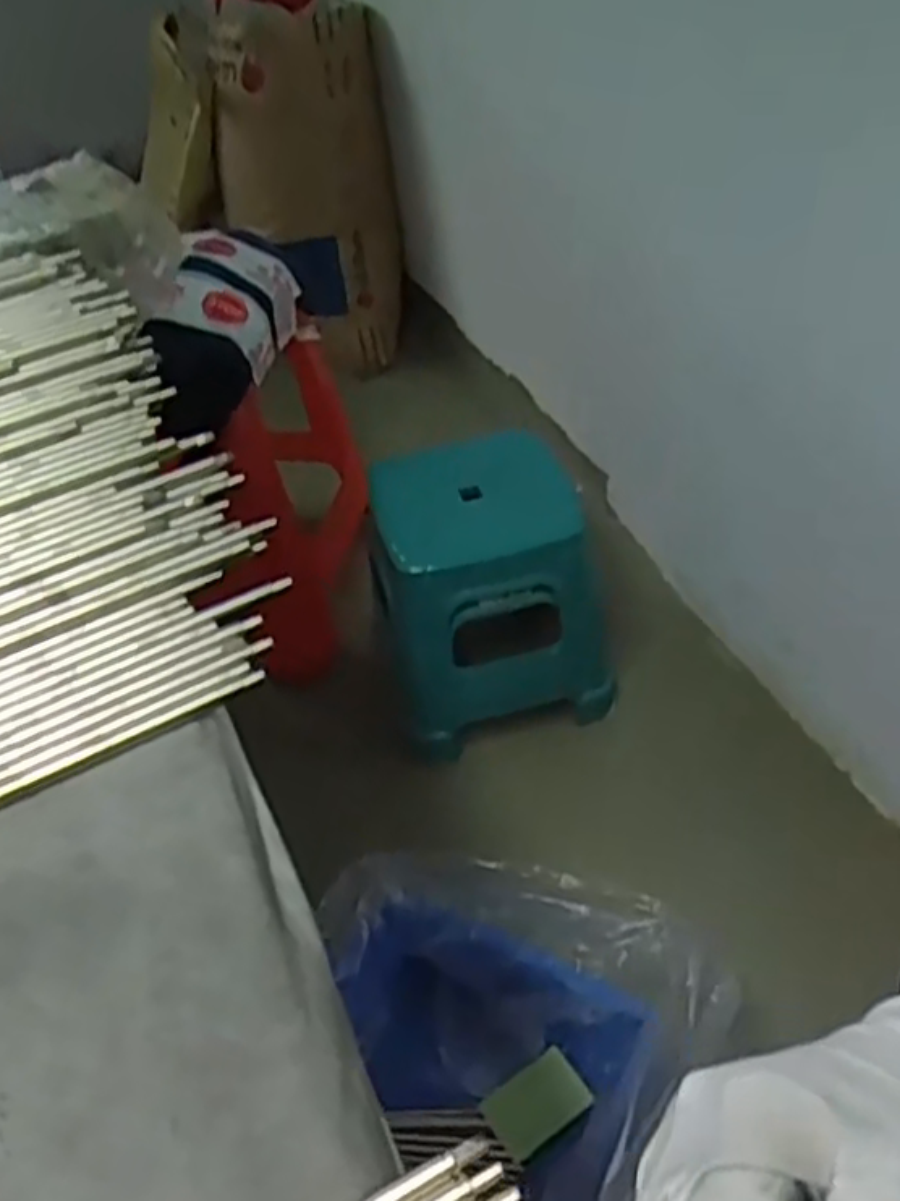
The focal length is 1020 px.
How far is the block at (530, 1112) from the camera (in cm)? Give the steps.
Opposite edges: (496, 1137), (578, 1072)
Physical size ≈ 9.9 cm
Apparent size = √((578 - 496)² + (1137 - 1072)²) = 105 px
Depth = focal length · physical size / apparent size = 1020 · 9.9 / 105 = 96.2 cm
